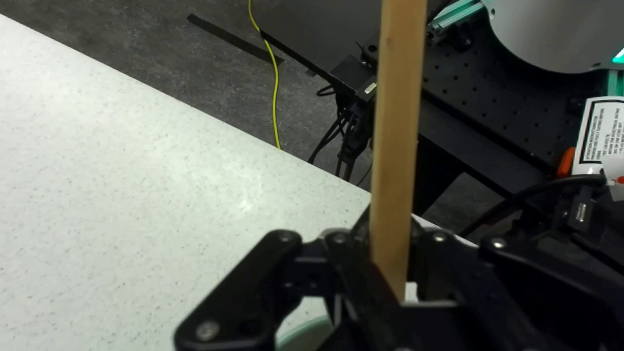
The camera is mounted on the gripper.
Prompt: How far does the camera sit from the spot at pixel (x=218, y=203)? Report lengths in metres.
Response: ~0.289m

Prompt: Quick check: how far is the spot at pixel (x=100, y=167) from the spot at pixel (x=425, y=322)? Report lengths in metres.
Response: ~0.298m

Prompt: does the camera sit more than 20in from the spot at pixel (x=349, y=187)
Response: no

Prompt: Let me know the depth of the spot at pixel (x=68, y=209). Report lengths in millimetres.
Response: ~284mm

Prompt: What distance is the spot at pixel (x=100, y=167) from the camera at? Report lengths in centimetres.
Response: ~30.0cm

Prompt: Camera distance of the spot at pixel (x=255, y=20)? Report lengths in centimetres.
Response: ~152.2cm

